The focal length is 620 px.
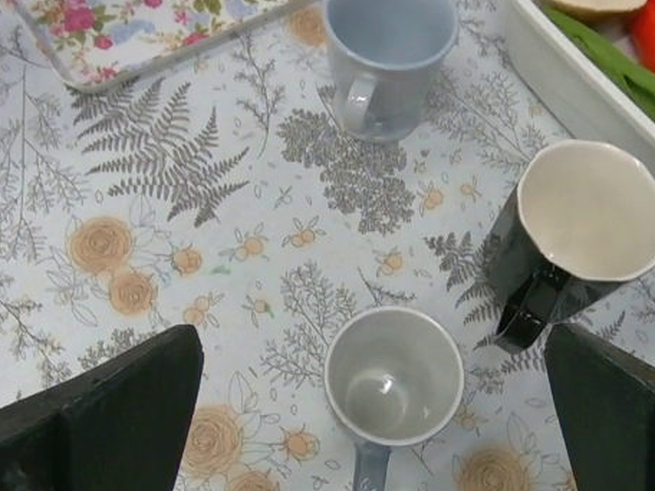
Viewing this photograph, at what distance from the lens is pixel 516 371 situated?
39.0cm

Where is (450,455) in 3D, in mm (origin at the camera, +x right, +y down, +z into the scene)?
(74, 127, 367)

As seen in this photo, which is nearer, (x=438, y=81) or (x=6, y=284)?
(x=6, y=284)

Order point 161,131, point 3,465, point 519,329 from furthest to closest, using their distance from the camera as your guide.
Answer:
point 161,131 → point 519,329 → point 3,465

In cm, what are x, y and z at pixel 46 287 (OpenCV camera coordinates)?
(-17.5, 2.7, 40.3)

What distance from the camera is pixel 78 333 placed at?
0.392m

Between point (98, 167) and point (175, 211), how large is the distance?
65 millimetres

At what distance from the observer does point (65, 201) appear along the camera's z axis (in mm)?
429

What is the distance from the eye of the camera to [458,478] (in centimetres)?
36.1

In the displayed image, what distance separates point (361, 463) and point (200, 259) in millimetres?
181

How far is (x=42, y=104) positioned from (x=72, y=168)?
0.061 metres

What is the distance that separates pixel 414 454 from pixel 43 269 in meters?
0.260

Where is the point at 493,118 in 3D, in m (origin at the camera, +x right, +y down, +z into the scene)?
(0.129, -0.098, 0.474)

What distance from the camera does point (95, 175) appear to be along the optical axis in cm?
43.9

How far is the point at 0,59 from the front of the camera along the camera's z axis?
0.476 m

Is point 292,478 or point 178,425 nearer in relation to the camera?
point 178,425

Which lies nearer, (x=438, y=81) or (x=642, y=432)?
(x=642, y=432)

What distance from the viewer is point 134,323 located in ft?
1.297

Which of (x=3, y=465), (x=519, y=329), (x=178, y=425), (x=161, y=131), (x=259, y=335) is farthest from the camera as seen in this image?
(x=161, y=131)

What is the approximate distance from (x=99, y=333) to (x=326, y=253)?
0.151 metres

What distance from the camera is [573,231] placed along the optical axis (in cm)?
31.1

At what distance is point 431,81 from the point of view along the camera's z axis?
0.398 meters

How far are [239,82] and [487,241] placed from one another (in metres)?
0.222
